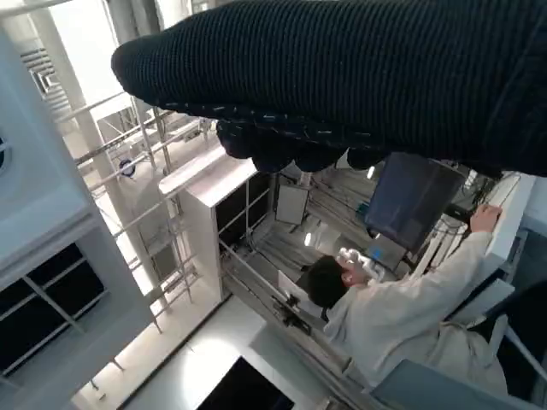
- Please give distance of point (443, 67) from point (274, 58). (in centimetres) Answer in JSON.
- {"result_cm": 3.0}
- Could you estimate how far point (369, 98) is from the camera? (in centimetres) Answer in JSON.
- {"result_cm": 6.3}
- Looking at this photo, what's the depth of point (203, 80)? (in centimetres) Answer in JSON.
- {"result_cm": 7.6}
